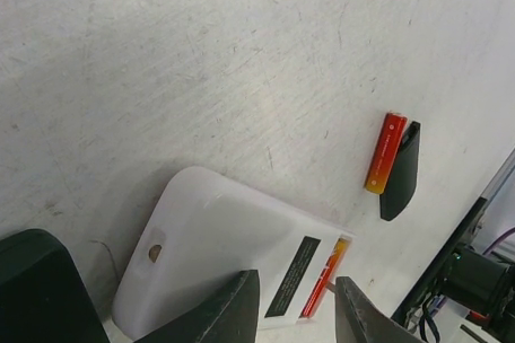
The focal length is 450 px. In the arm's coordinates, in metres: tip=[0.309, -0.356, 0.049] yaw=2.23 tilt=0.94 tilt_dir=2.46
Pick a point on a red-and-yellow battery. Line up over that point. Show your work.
Red-and-yellow battery: pixel (393, 128)
Going straight down, the gripper lands at: (256, 261)
Offset right in the picture ≈ 0.111 m
Offset up in the picture ≈ 0.003 m
Picture right, in the arm's axes = (cos(yaw), sin(yaw)) = (cos(2.23), sin(2.23)) = (-0.612, 0.790)
Picture up, in the arm's axes = (-sin(yaw), cos(yaw)) = (-0.790, -0.612)
Move = offset right × picture right + offset up × picture up = 0.111 × (-0.612, 0.790) + 0.003 × (-0.790, -0.612) = (-0.070, 0.086) m
Goal = tip + move = (0.309, -0.356) + (-0.070, 0.086) = (0.239, -0.270) m
Distance to move = √((-0.070)² + 0.086²) = 0.111 m
Lined up to begin with (within 0.02 m)? 0.111 ≥ 0.02, so no
